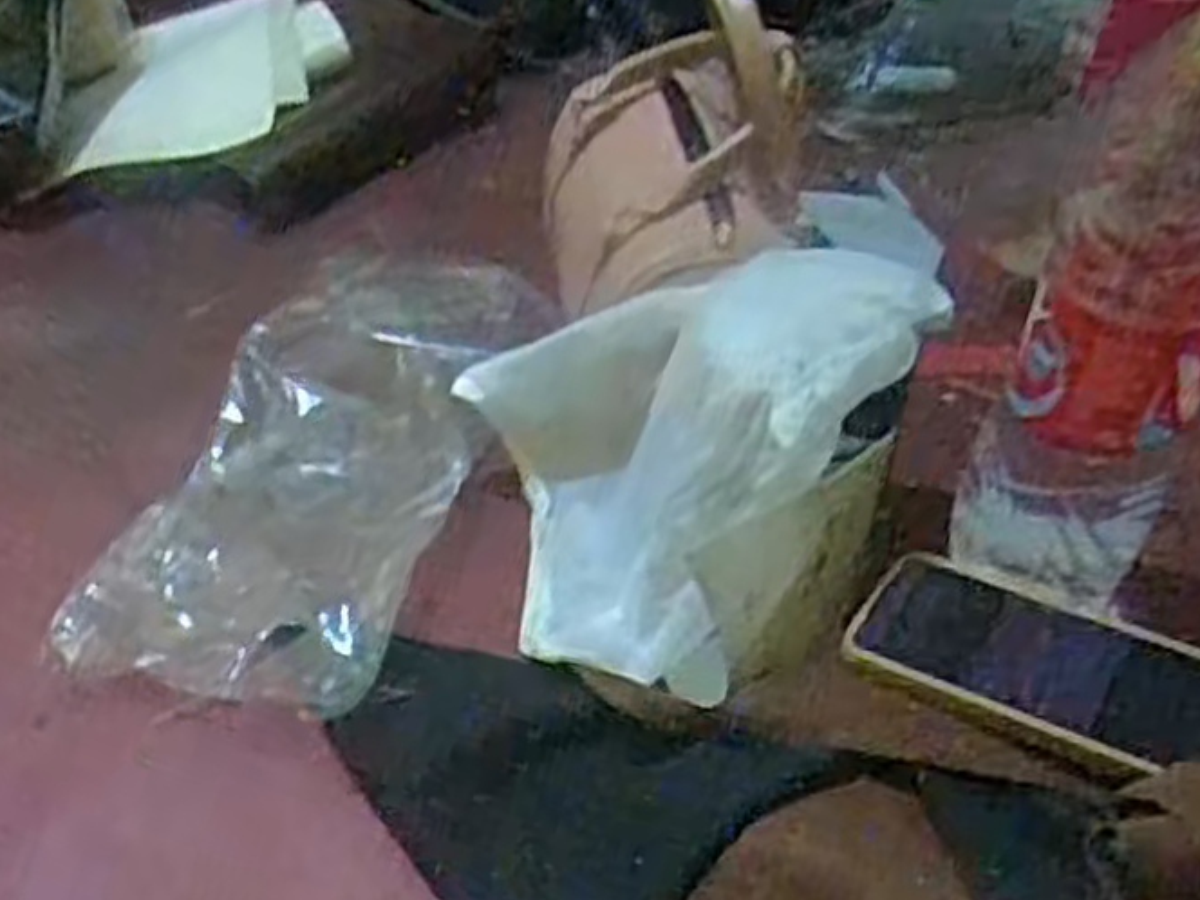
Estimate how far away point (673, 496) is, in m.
0.587
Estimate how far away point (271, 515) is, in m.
0.766
